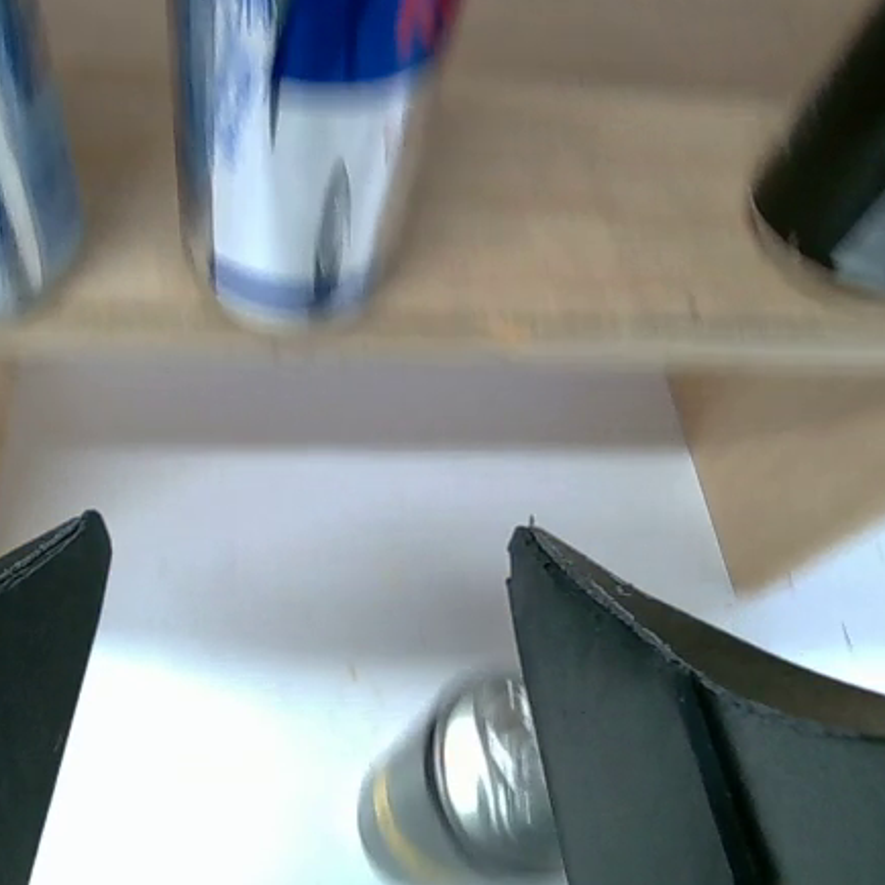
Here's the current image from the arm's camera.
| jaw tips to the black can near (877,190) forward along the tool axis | 9 centimetres |
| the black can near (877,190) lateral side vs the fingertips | right |
